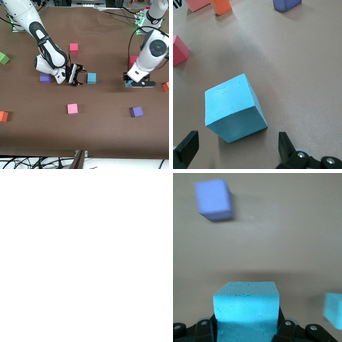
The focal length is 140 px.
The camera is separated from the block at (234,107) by 0.158 m.
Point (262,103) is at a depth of 0.225 m.
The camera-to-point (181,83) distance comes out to 0.333 m.
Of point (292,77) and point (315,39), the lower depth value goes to point (292,77).
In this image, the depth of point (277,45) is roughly 0.314 m.
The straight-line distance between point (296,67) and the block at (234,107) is 0.149 m.
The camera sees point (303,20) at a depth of 0.348 m.
